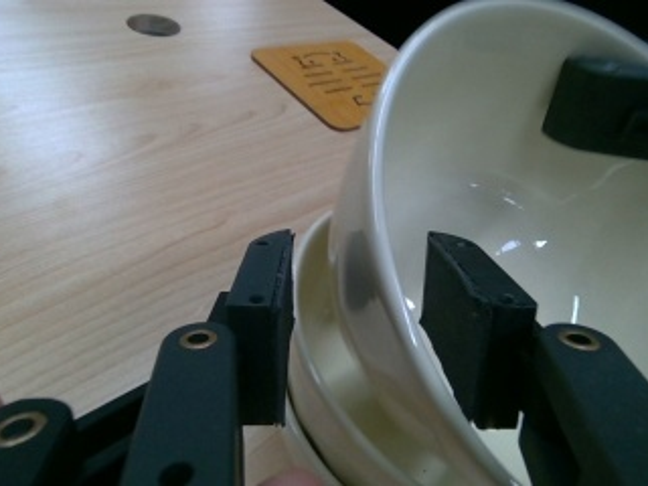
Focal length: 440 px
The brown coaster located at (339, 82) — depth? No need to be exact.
42 centimeters.

